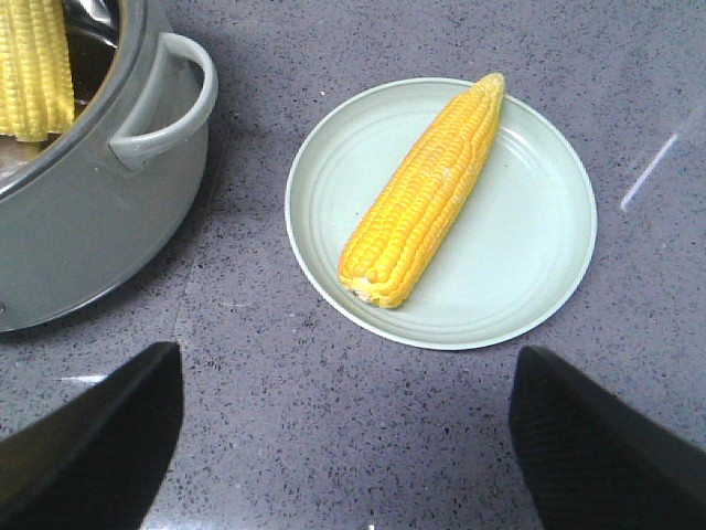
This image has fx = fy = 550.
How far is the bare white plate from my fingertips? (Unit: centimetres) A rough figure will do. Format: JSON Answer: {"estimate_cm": 25}
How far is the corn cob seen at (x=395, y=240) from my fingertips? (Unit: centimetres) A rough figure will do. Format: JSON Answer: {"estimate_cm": 19}
